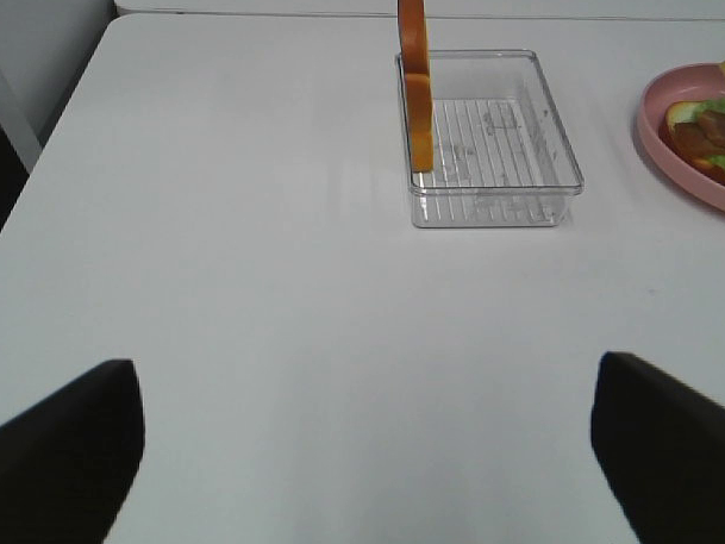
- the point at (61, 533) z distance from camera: 3.7 inches
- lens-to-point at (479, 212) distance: 18.4 inches
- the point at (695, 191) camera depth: 19.1 inches
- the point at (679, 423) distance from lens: 3.7 inches
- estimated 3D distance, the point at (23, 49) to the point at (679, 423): 25.2 inches
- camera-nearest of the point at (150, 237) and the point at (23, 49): the point at (150, 237)
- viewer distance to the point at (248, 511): 13.5 inches
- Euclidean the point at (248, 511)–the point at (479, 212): 10.7 inches
